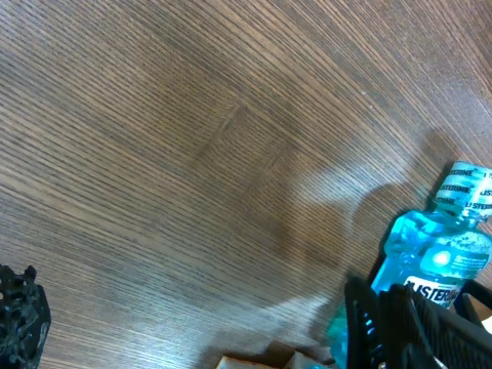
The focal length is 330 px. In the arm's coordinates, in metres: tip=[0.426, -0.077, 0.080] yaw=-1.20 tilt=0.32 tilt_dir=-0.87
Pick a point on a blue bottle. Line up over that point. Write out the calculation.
Blue bottle: at (438, 250)
Spot straight below the gripper: (164, 190)
Gap right in the image ≈ 0.166 m
Gap up in the image ≈ -0.044 m
Image right, in the arm's axes = (cos(yaw), sin(yaw)) = (cos(-1.20), sin(-1.20)) = (0.362, -0.932)
Image up, in the arm's axes = (-sin(yaw), cos(yaw)) = (0.932, 0.362)
Move = gap right × image right + gap up × image up = 0.166 × (0.362, -0.932) + (-0.044) × (0.932, 0.362) = (0.019, -0.171) m
Goal = tip + move = (0.426, -0.077) + (0.019, -0.171) = (0.445, -0.248) m
Distance to move = √(0.019² + (-0.171)²) = 0.172 m
Already lined up (within 0.02 m)? 0.172 ≥ 0.02, so no
